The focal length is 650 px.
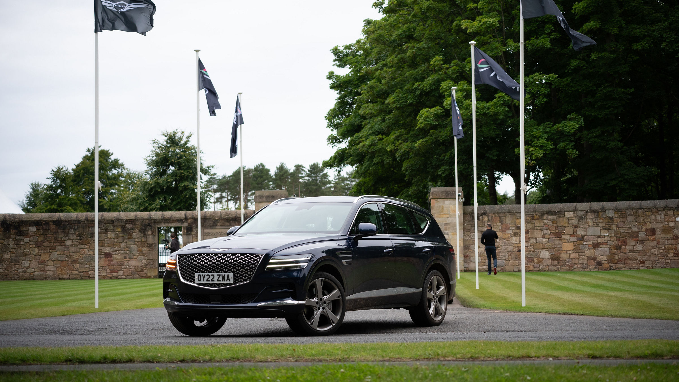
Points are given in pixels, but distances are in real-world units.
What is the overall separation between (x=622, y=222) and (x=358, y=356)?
2269cm

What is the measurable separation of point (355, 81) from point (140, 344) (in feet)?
111

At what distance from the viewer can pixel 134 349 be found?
629 cm

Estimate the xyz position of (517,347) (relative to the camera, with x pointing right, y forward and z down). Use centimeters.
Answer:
(166, 611, 147)

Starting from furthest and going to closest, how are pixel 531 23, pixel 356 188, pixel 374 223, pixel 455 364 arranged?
pixel 356 188, pixel 531 23, pixel 374 223, pixel 455 364

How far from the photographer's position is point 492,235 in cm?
2392

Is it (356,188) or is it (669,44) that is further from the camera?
(356,188)

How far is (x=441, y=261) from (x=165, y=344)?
479 centimetres

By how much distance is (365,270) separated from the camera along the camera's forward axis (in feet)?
28.1

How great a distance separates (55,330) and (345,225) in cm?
476

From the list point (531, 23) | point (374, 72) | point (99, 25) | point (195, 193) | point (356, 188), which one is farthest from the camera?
point (195, 193)

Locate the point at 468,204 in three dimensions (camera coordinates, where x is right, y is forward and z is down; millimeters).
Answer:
(7285, 36812, 740)

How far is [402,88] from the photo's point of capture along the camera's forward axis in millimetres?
32562

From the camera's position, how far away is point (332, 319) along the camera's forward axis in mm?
8016

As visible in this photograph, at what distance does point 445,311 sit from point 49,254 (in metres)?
23.1

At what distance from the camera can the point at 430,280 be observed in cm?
988

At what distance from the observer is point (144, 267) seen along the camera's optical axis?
2848 centimetres

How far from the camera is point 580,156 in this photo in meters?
31.9

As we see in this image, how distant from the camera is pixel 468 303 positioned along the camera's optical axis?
14125 mm

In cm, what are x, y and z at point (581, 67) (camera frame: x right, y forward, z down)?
(1079, 2917, -552)

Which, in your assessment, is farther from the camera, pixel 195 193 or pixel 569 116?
pixel 195 193

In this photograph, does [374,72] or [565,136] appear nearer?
[565,136]

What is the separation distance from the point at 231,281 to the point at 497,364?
3.33 meters
